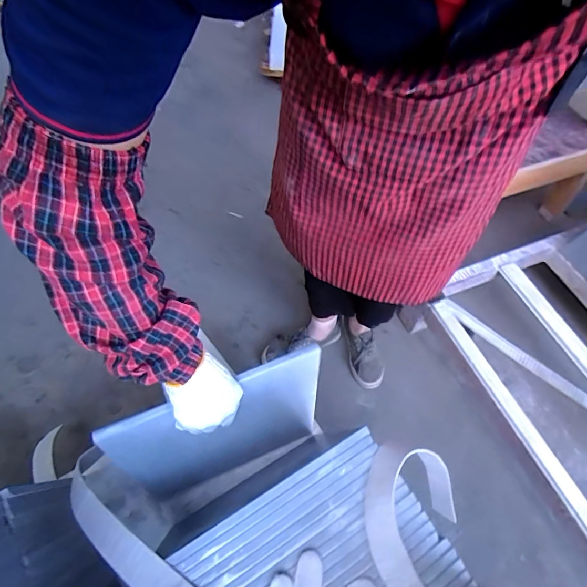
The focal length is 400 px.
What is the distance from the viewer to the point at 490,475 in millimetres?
937

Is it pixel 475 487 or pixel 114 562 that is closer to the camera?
pixel 114 562

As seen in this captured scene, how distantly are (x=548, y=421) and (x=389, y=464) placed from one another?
2.729 feet

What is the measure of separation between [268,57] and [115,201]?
5.308ft

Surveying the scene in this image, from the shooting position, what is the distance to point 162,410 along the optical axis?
48.8 cm

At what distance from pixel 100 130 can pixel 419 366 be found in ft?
3.50

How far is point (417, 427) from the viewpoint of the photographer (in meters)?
1.02

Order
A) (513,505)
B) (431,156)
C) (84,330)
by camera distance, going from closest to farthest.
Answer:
(84,330) → (431,156) → (513,505)

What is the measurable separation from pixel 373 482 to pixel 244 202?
1292 millimetres

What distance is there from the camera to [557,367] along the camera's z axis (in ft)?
3.62

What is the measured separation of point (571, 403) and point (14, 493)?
4.017 ft

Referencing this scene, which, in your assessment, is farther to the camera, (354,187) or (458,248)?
(458,248)

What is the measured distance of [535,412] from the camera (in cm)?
106.2

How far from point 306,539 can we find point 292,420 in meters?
0.26

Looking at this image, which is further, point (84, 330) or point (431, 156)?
point (431, 156)

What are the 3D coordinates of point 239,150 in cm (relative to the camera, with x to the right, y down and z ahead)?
(-21.5, -56.1, 160.2)

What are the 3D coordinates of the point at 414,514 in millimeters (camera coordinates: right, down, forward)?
(139, 255, 446)

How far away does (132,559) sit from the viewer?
41.1 cm

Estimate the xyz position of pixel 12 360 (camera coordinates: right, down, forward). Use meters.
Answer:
(-0.763, 0.183, 1.055)

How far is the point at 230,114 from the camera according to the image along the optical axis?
5.168 feet

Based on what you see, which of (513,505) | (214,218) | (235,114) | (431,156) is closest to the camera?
(431,156)

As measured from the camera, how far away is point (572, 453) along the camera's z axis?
1.00 meters

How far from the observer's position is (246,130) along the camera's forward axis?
1632 mm
